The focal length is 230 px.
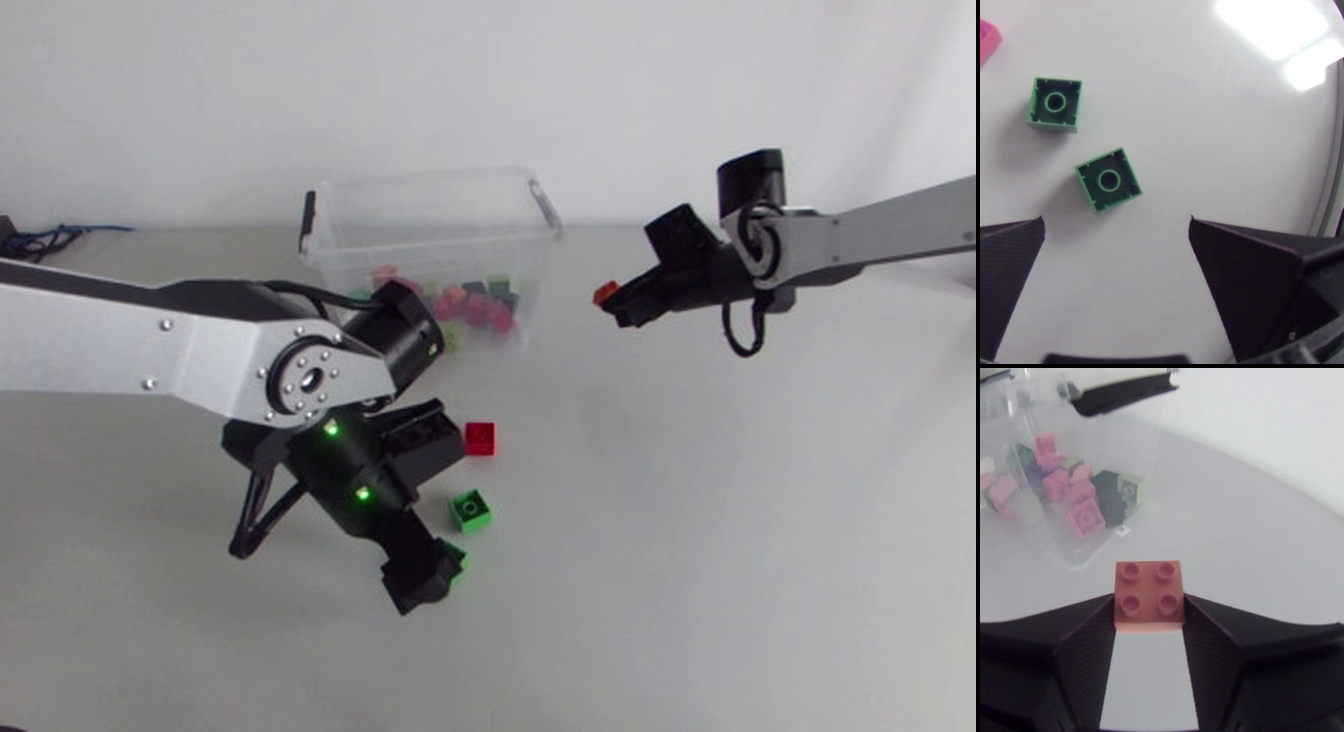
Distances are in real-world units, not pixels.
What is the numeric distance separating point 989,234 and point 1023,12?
185 mm

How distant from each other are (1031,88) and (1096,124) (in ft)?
0.185

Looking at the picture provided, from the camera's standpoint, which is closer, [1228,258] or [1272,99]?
[1228,258]

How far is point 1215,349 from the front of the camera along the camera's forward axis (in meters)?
0.193

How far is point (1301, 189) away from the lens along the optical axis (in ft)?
0.725

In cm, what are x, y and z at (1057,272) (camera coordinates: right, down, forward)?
(-7.2, 6.7, 14.3)

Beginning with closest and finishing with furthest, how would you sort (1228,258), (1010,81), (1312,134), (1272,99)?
(1228,258)
(1010,81)
(1272,99)
(1312,134)

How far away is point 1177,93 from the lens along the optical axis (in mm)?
171

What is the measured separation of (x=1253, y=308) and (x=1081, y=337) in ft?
0.496

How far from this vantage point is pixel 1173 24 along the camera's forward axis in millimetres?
171

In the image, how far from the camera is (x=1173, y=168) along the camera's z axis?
6.68 inches

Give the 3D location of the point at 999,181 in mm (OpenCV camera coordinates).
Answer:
(-110, 1, 129)

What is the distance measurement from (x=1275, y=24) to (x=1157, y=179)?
0.260 metres

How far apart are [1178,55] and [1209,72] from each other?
0.030 metres

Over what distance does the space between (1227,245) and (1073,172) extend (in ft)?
0.359

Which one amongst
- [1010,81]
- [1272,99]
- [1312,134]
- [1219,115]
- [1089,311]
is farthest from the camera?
[1312,134]

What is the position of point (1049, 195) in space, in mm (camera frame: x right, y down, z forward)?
(-75, 10, 141)

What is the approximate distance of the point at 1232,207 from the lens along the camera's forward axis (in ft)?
0.616

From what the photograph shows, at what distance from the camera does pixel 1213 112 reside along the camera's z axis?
0.594 feet

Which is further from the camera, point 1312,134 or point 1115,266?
point 1312,134

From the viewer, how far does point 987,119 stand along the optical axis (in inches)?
4.89

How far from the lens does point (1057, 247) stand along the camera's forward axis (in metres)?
0.143
